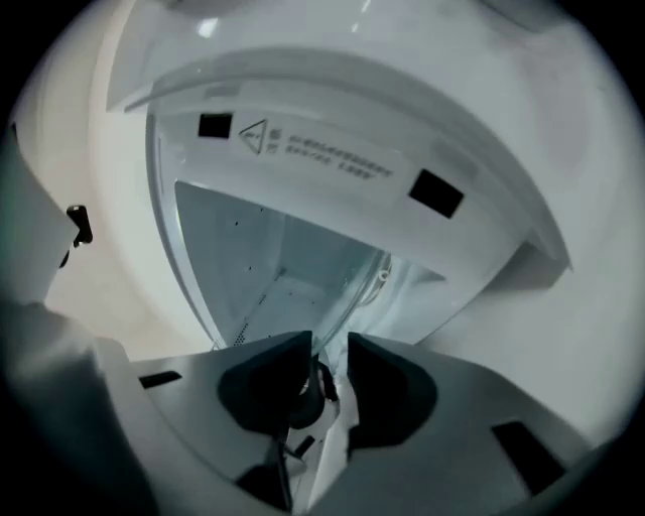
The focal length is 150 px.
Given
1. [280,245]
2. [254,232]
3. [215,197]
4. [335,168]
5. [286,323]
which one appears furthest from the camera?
[280,245]

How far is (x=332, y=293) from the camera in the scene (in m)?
0.408

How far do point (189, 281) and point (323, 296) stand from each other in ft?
1.073

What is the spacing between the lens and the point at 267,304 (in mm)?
339

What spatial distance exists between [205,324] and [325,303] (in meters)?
0.279

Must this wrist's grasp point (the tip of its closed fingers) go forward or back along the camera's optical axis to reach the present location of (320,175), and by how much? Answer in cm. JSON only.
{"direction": "back", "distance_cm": 5.3}

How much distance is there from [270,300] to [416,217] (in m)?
0.363

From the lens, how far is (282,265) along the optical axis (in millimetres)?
412

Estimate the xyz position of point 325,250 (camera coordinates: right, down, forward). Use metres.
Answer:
(0.001, -0.013, 0.372)

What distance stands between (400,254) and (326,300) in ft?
1.152

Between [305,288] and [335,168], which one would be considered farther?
[305,288]

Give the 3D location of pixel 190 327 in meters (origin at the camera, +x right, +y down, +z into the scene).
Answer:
(-0.946, 0.506, 0.818)

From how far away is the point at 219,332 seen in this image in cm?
17.3

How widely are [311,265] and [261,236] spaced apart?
0.166m

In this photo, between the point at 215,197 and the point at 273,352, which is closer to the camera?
the point at 273,352

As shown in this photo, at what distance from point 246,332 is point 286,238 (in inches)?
8.83

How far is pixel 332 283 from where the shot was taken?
16.47 inches

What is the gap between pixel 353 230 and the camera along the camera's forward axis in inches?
2.52

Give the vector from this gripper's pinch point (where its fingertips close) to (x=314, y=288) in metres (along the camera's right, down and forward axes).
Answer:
(-0.020, 0.039, 0.311)

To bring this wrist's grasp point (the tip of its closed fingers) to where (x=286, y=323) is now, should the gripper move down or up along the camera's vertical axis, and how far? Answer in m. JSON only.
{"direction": "down", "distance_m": 0.098}

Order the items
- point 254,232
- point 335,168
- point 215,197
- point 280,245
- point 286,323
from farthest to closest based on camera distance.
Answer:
point 280,245 > point 286,323 > point 254,232 > point 215,197 > point 335,168

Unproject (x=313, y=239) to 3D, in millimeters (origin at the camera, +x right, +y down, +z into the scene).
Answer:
(-26, -38, 358)

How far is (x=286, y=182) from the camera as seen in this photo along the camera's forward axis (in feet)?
0.185

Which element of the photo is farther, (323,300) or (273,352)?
(323,300)

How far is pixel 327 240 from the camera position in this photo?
356 millimetres

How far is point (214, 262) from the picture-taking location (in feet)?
0.466

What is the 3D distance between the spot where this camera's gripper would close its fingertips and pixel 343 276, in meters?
0.289
